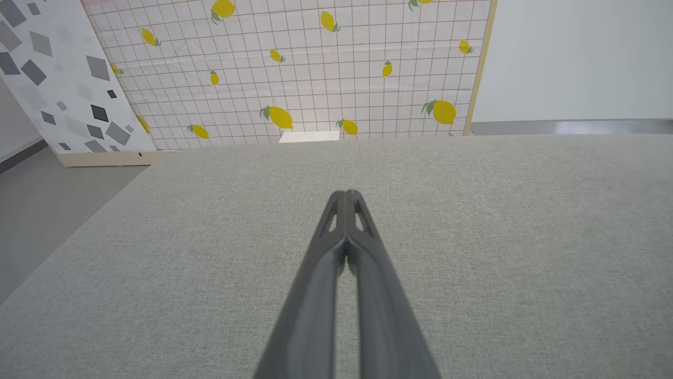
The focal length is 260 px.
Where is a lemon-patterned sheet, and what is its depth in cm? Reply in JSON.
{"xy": [242, 71], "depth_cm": 87.6}
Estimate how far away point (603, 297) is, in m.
0.19
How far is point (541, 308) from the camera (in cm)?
19.3
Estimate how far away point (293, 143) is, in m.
0.47
